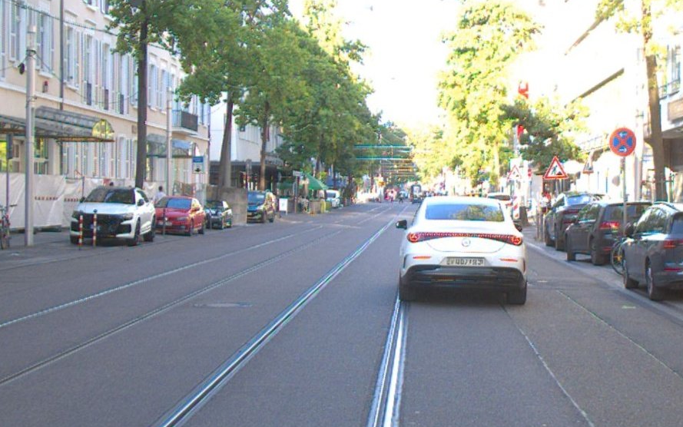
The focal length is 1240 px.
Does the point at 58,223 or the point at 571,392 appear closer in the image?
the point at 571,392

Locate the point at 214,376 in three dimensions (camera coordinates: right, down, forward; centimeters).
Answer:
(-107, 132, 1066)

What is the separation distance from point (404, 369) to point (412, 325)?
11.8 feet

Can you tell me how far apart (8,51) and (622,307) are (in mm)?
31130

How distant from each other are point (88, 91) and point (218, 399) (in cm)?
4629

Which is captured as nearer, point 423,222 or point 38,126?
point 423,222

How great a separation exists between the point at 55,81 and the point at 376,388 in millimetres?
41158

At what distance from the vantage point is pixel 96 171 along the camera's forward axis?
5507cm

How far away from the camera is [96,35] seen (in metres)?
55.0

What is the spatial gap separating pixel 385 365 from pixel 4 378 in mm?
3262

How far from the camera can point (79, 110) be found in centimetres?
5260

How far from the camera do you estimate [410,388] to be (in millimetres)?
9921

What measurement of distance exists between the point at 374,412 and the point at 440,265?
7.74 m

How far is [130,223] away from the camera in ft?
124

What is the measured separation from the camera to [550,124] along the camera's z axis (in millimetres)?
43111

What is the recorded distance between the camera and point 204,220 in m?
50.8

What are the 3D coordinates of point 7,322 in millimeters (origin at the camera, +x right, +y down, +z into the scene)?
(-4004, 1249, 15266)

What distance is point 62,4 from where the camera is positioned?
1963 inches

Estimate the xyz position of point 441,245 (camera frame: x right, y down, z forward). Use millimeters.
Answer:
(1331, 402, 16481)

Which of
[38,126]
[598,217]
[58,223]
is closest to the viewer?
[598,217]

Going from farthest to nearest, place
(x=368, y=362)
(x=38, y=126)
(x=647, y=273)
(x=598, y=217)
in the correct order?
(x=38, y=126)
(x=598, y=217)
(x=647, y=273)
(x=368, y=362)

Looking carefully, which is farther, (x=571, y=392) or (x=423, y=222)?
(x=423, y=222)

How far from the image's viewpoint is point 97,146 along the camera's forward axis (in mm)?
55140
